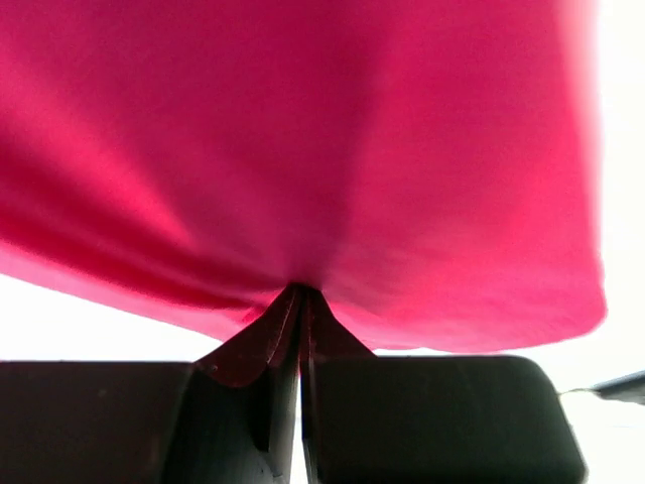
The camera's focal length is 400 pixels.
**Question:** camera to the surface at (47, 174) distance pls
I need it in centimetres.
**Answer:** 10.1 cm

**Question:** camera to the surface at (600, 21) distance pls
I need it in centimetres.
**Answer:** 6.8 cm

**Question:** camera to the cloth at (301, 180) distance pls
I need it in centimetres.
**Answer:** 10.2 cm

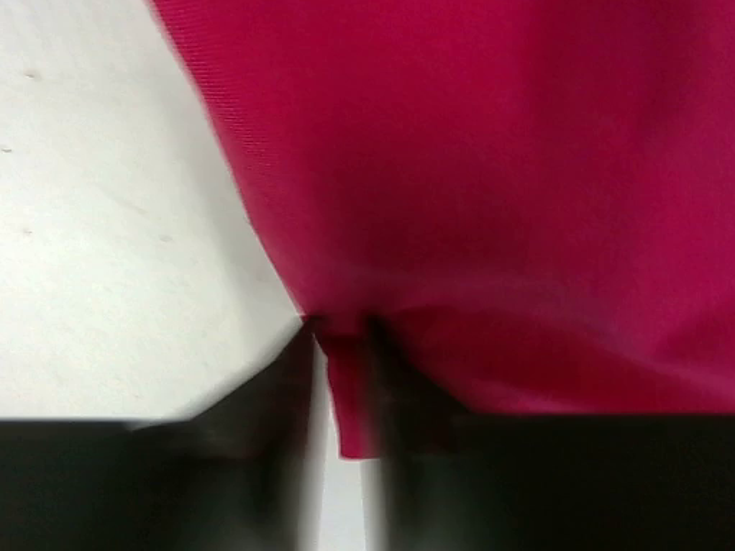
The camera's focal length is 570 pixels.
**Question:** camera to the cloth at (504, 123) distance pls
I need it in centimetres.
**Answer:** 11.0 cm

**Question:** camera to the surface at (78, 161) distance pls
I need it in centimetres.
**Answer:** 13.4 cm

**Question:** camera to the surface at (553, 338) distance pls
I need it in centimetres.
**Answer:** 14.0 cm

